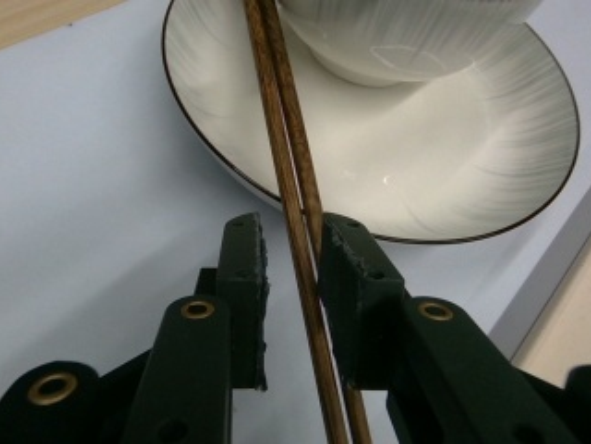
In camera coordinates, the white plate at pixel (457,139) has a depth of eight inches.
As the crow flies, the spot at (192,148) to the white plate at pixel (457,139) is five inches.
From the spot at (488,319) to the spot at (154,328) it is five inches.
The z-distance from the camera to the spot at (438,91) is eight inches.
The real-world distance between the spot at (355,406) and the spot at (582,337) is approximately five inches.
